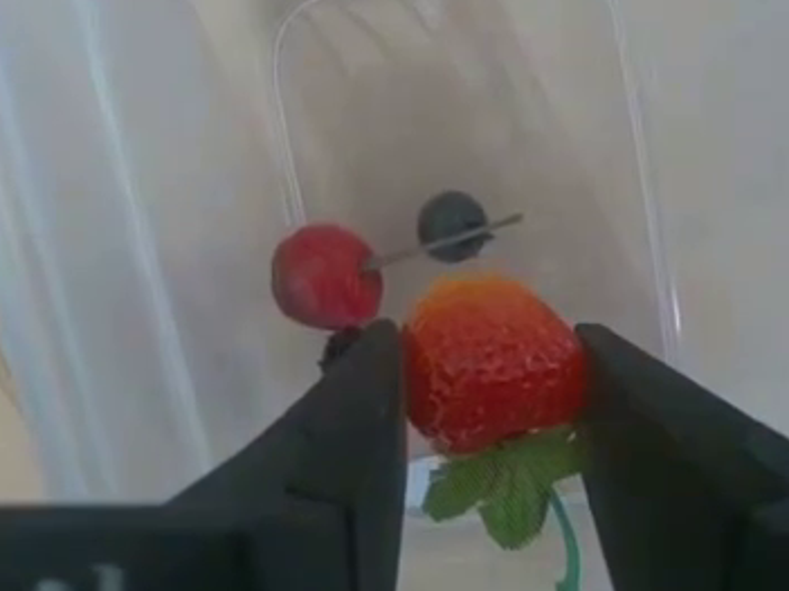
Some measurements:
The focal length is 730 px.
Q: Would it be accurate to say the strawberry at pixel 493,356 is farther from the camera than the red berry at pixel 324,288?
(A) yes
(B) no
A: B
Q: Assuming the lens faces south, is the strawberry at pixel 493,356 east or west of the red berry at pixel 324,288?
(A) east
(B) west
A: B
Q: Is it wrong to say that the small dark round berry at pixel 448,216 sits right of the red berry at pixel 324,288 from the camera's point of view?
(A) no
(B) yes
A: A
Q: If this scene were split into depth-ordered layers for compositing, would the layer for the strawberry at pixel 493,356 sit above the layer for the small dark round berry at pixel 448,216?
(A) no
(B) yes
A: B
